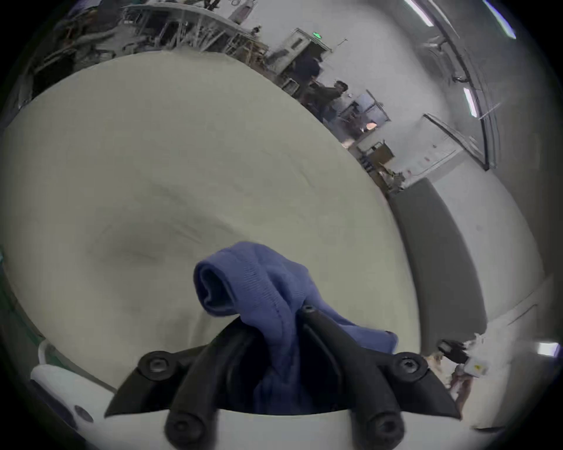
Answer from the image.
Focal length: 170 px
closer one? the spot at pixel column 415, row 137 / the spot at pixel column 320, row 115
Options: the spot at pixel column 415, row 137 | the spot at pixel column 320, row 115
the spot at pixel column 320, row 115
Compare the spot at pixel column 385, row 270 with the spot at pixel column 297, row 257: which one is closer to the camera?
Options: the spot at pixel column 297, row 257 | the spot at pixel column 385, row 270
the spot at pixel column 297, row 257
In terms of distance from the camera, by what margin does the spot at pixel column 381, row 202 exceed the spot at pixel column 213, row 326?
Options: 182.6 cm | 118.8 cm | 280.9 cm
118.8 cm
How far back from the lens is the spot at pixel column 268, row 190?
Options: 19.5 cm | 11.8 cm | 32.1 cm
32.1 cm
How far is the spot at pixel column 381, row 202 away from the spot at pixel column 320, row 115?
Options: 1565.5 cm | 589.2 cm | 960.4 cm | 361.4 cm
361.4 cm
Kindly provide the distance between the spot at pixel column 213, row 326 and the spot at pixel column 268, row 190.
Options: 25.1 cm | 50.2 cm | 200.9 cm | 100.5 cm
25.1 cm
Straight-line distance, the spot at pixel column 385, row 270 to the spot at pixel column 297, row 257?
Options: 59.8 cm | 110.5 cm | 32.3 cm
59.8 cm
